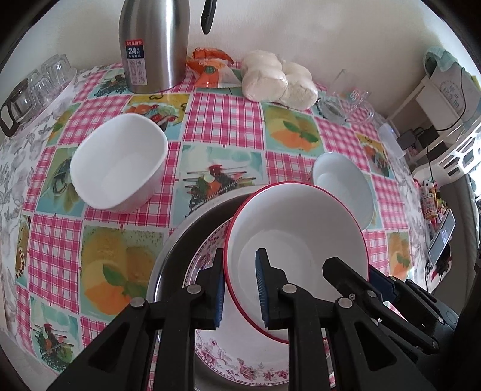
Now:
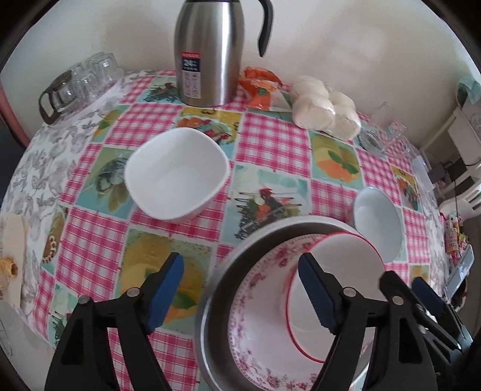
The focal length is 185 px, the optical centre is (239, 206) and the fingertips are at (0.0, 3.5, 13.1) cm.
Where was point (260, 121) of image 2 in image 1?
[209, 99]
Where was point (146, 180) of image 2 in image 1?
[92, 174]
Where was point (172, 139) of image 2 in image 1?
[113, 128]
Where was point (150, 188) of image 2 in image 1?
[96, 181]
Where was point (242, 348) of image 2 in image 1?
[204, 339]
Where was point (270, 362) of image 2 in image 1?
[241, 352]
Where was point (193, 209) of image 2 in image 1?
[132, 193]
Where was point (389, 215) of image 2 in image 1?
[357, 182]
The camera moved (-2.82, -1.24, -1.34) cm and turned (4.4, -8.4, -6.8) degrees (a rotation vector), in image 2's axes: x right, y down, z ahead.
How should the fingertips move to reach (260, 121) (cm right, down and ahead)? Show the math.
Match in image 1: (209, 99)
Lens distortion: too large to triangulate
Depth by eye ≈ 31.4 cm
Right of the camera ≈ 3.9 cm
Down from the camera ≈ -15.8 cm
Offset = (right, down, depth) - fingertips = (3.9, -15.8, 31.4) - (0.0, 3.5, 13.1) = (3.9, -19.3, 18.3) cm
Between the fingers? no
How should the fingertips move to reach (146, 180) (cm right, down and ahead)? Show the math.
Match in image 1: (92, 174)
Lens distortion: too large to triangulate
Depth by eye ≈ 21.5 cm
Right of the camera ≈ -12.1 cm
Down from the camera ≈ -3.4 cm
Offset = (right, down, depth) - fingertips = (-12.1, -3.4, 21.5) - (0.0, 3.5, 13.1) = (-12.1, -6.9, 8.4) cm
Between the fingers? no
